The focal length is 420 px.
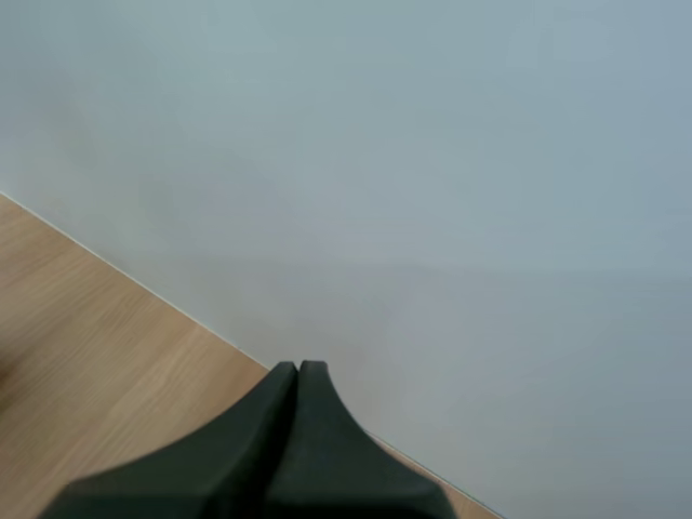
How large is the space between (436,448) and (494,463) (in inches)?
2.49

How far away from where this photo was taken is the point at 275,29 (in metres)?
0.245

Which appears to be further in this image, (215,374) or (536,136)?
(215,374)

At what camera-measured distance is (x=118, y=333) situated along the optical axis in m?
0.492

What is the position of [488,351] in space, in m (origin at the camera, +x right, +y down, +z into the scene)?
(0.113, 0.072, 0.339)

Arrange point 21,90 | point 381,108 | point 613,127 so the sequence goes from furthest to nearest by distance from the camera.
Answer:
1. point 21,90
2. point 381,108
3. point 613,127

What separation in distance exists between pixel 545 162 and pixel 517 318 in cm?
12.4

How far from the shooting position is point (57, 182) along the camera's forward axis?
1.567 ft

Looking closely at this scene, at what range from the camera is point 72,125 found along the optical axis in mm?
395

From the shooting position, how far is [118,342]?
48.7 cm

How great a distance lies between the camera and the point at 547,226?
0.250m

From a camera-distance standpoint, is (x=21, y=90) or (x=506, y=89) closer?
(x=506, y=89)

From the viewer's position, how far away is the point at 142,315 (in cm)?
51.6

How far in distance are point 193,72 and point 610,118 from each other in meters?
0.261

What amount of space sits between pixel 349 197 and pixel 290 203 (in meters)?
0.056

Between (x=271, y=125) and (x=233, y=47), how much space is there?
5.4 centimetres

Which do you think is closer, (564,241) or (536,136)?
(536,136)

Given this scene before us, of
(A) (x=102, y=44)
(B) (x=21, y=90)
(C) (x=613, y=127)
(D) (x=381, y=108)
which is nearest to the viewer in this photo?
(C) (x=613, y=127)

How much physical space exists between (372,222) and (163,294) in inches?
13.61

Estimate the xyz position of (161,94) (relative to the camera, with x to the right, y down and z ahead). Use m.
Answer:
(-0.143, -0.130, 0.319)

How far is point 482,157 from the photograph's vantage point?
24.0 cm

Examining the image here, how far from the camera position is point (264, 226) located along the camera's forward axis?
0.363 metres

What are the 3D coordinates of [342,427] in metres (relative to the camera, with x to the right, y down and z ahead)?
(-0.001, 0.031, 0.079)
